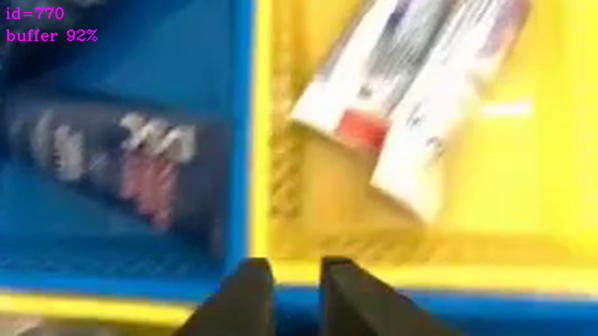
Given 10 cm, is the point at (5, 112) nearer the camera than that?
no
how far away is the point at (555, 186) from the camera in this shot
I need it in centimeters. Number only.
25
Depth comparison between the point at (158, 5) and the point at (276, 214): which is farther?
point at (158, 5)
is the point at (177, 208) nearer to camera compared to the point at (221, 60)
yes
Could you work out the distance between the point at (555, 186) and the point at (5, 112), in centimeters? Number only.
18
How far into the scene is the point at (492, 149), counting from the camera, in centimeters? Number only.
25
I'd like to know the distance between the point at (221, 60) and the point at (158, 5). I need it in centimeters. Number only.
3
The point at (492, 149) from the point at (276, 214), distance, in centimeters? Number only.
9
